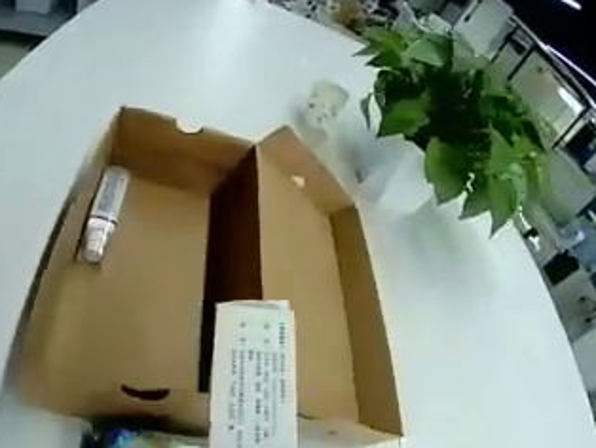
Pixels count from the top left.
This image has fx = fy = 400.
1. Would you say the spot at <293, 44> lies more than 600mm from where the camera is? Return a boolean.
true
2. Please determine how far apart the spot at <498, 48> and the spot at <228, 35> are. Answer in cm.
About 676.5cm apart.
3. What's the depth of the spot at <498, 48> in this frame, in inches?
It's about 233.6in away.
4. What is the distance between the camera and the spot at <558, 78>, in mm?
Looks like 5327mm.
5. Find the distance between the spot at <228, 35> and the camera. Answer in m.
0.945m, roughly.
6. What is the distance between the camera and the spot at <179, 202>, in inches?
I'd estimate 17.5in.
